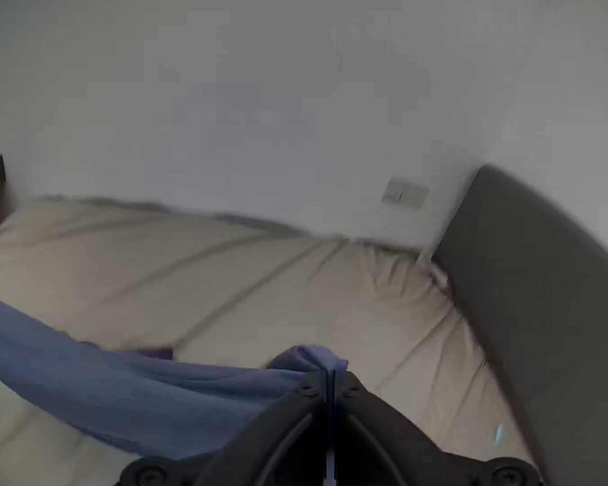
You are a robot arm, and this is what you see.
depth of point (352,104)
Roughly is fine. 744 mm
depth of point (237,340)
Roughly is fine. 530 mm
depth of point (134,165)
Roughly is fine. 806 mm
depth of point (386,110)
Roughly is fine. 752 mm
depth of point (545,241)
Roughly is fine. 498 mm
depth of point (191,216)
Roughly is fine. 908 mm
